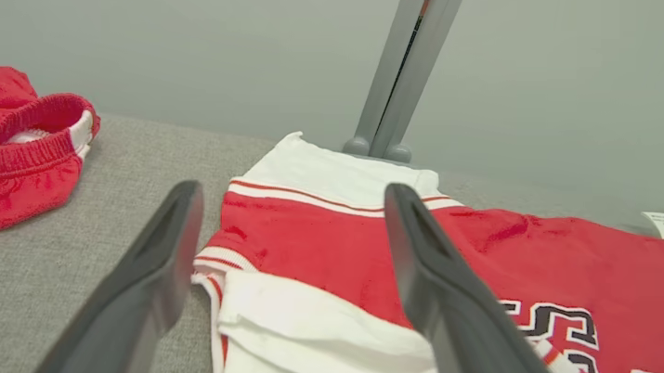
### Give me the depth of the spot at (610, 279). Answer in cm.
I'd say 30.7cm.

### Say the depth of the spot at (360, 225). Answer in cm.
It's roughly 27.0cm from the lens.

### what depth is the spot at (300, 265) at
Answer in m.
0.229m.

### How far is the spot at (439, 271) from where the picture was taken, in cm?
Maybe 8.1cm.

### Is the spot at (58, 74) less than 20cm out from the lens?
nope

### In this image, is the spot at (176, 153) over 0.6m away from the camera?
nope

